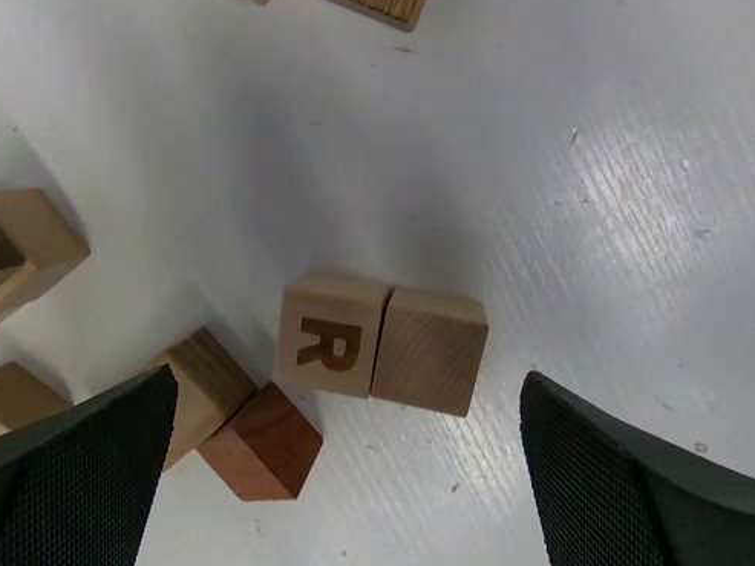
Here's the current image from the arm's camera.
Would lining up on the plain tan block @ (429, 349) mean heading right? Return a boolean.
true
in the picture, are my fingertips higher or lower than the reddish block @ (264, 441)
higher
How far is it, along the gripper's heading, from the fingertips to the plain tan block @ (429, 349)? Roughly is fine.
2cm
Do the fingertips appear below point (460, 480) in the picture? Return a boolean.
false
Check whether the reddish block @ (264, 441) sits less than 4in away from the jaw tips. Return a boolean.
true
